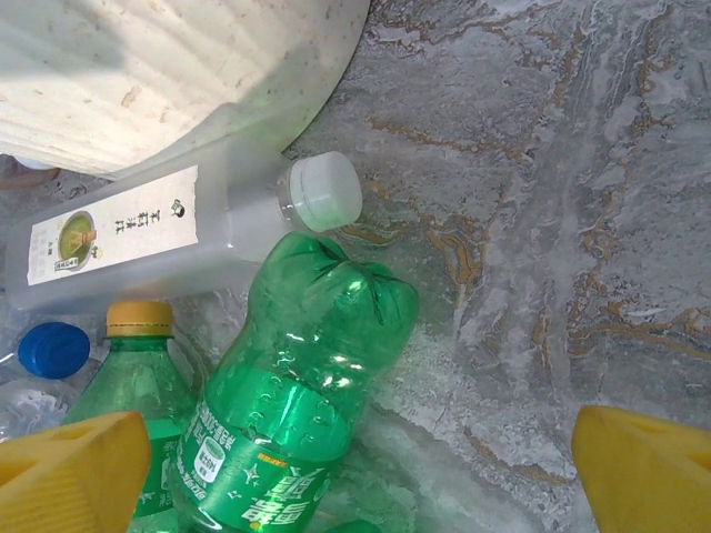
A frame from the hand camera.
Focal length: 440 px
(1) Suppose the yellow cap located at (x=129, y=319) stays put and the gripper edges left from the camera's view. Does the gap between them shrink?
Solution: Yes.
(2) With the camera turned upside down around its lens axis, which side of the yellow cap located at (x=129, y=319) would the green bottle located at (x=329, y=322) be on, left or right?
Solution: Left.
